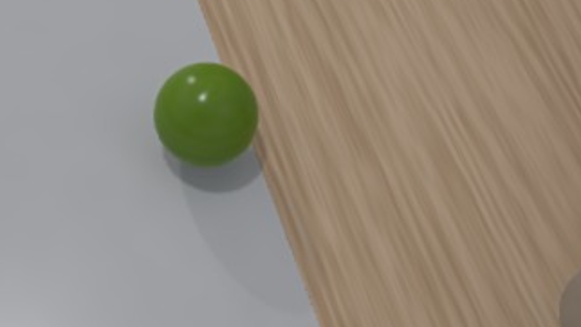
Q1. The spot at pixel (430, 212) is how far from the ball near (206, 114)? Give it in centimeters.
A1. 11 cm

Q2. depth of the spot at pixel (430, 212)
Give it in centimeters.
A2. 33 cm

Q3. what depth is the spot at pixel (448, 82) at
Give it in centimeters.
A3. 37 cm

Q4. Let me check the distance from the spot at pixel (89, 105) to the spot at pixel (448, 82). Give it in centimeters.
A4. 17 cm

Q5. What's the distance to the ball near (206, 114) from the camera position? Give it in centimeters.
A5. 29 cm

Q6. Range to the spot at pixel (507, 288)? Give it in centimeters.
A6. 32 cm

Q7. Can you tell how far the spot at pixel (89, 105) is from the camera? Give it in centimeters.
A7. 32 cm

